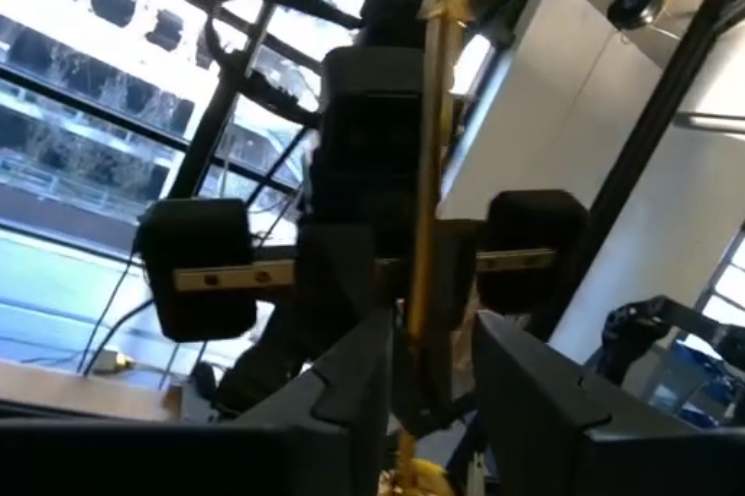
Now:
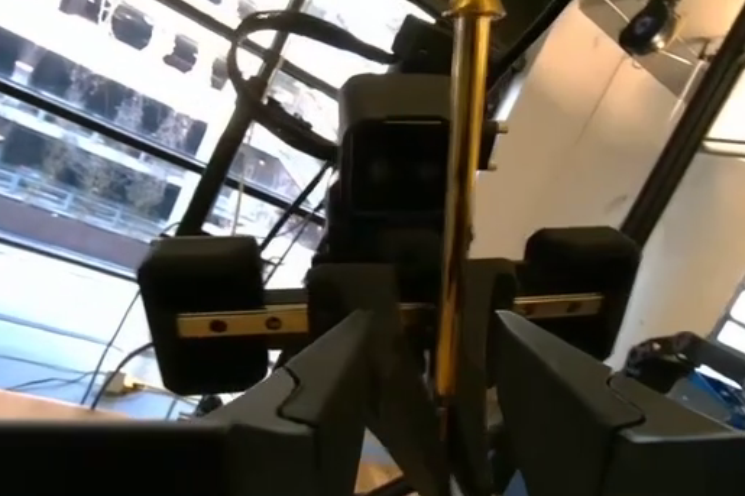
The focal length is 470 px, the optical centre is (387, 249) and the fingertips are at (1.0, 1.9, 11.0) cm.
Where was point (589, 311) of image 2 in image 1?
[543, 264]
